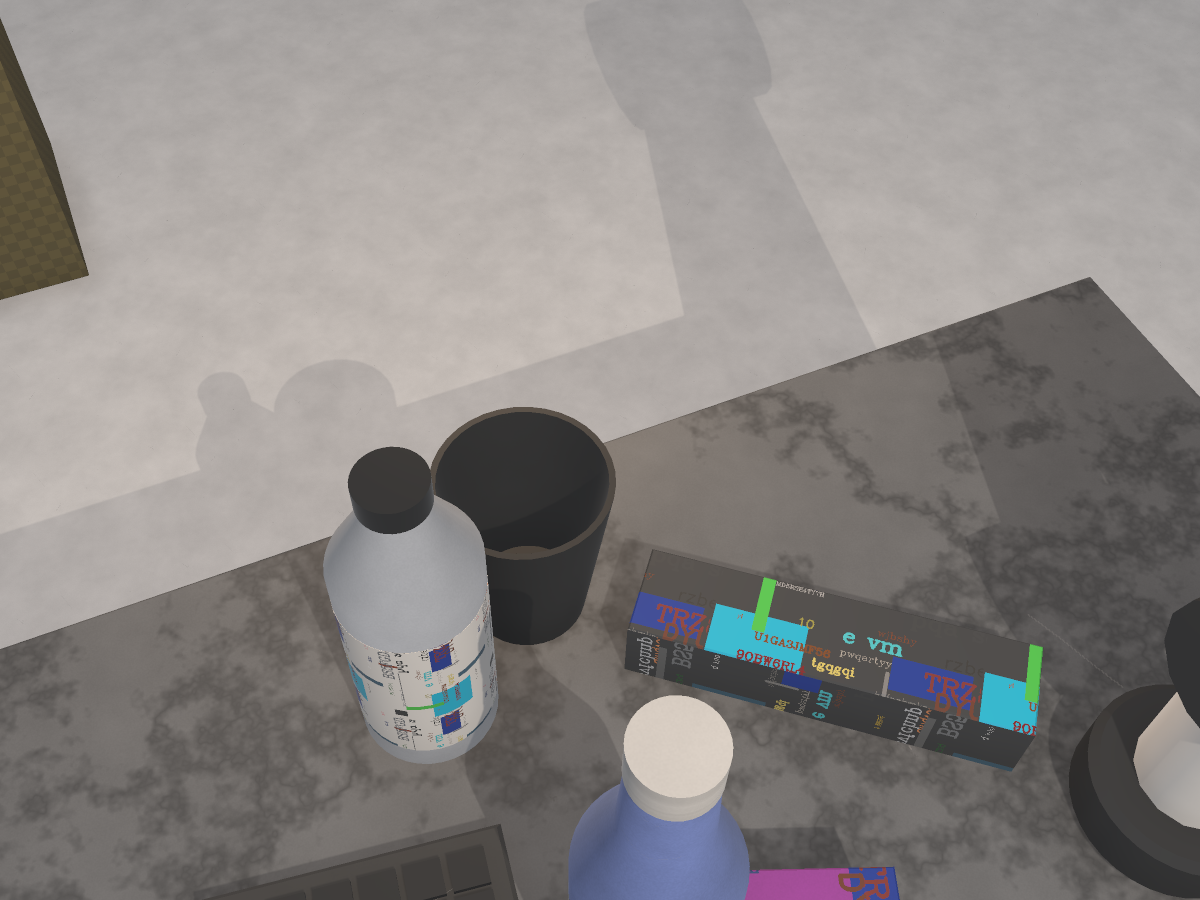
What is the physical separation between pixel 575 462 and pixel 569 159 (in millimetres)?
1219

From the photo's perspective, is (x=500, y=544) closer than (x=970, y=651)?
No

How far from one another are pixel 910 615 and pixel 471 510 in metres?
0.211

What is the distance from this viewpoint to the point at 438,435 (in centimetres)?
147.3

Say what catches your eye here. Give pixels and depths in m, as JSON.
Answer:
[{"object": "box", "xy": [836, 660], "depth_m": 0.586}]

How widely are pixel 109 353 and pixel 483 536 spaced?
1047 mm

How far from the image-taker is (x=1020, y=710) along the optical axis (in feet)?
1.881

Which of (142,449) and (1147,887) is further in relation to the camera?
(142,449)

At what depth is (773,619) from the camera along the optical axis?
598mm

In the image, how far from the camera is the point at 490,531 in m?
0.643

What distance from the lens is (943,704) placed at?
1.884 feet

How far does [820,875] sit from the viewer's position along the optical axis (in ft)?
1.683

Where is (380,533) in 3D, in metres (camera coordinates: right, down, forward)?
(-0.080, 0.031, 0.476)

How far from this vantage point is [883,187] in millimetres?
1737

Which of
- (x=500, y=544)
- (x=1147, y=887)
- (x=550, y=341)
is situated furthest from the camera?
(x=550, y=341)

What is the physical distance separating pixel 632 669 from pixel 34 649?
287 millimetres

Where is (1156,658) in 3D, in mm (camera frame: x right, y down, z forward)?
(271, 102, 635)

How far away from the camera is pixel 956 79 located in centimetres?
187.8
